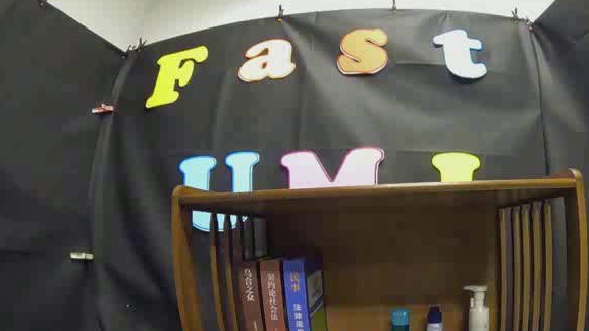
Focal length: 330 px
Along the camera's viewing axis, the spot at pixel <545, 252> is 0.39 meters out.
distance from the spot at pixel <239, 32> to the spot at pixel <543, 326> is roughly 1.77 meters
Looking through the camera, the spot at pixel <208, 34> is about 1.64 meters away.
From the look of it, the spot at pixel <543, 326> is 0.36 meters from the camera.
From the lens, the spot at pixel <306, 11> is about 1.59 meters away.
From the camera's viewpoint, the farther of the spot at pixel <310, 200> and the spot at pixel <239, 32> is the spot at pixel <239, 32>.
Measured from the camera, the spot at pixel <147, 241> is 1.22 meters away.
The spot at pixel <147, 241> lies at a distance from the spot at pixel <208, 34> of about 1.20 meters.
